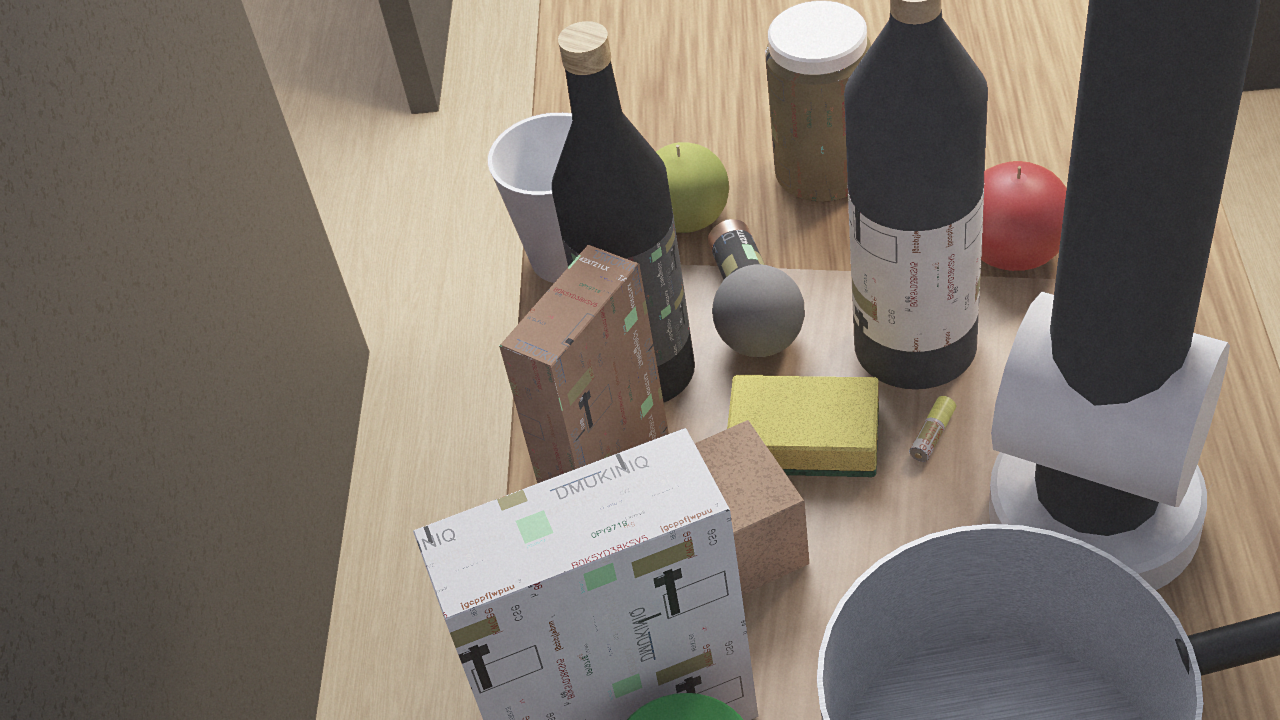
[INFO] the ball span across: 65 mm.
